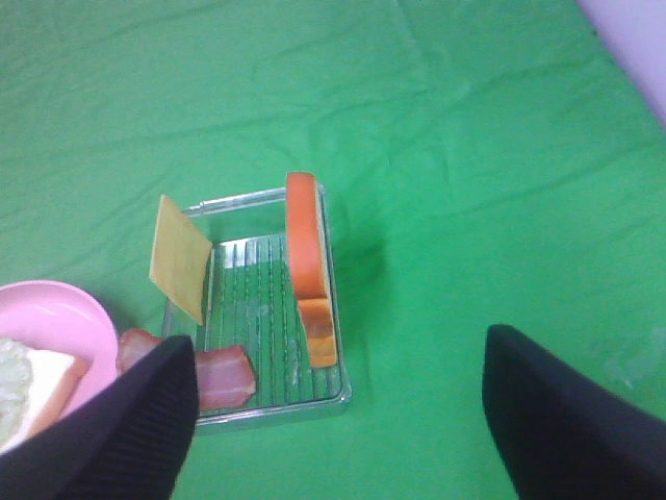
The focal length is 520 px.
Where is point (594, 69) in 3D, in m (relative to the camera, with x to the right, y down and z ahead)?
(0.279, -0.173, 0.560)

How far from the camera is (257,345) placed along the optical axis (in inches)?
16.66

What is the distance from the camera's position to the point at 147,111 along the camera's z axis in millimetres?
626

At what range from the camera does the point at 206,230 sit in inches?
19.70

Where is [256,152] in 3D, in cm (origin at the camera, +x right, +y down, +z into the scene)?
(-8.2, -8.4, 55.8)

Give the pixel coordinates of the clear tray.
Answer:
(260,303)

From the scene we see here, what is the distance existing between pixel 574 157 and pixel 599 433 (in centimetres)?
46.6

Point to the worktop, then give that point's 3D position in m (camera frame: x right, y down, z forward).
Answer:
[468, 157], at (0.133, -0.072, 0.510)

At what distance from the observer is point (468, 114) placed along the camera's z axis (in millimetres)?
547

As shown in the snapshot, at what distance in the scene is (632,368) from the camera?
37.0cm

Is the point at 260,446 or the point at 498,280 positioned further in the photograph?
the point at 498,280

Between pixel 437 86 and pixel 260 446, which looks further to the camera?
pixel 437 86

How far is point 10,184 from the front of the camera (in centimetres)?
58.1

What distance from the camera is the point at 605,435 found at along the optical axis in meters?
0.07

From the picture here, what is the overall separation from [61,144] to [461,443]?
53.7 cm

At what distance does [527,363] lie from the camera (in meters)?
0.10

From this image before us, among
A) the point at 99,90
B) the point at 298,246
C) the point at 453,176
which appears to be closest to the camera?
the point at 298,246

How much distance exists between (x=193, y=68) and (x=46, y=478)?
2.171 ft

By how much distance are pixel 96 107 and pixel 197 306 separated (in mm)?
343
